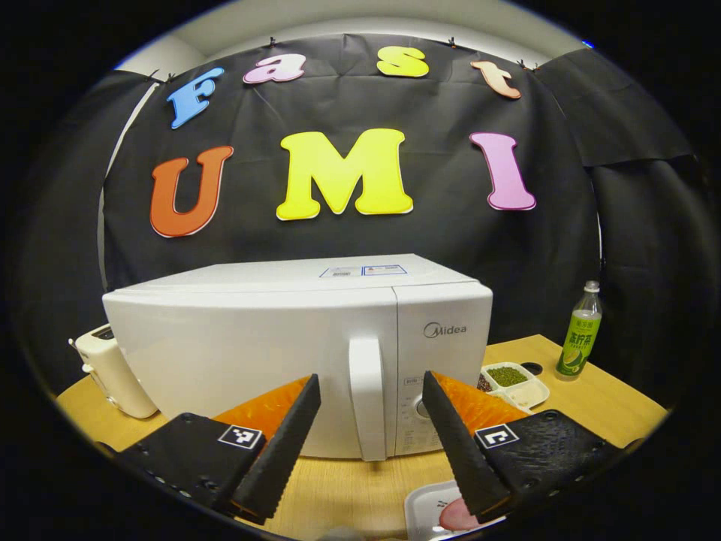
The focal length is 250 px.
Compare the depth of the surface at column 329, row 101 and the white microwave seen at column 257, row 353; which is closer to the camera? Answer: the white microwave seen at column 257, row 353
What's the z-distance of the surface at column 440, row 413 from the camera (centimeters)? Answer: approximately 10.1 cm
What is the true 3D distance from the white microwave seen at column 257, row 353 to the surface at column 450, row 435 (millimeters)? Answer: approximately 135 mm
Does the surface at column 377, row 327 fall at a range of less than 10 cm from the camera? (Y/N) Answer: N
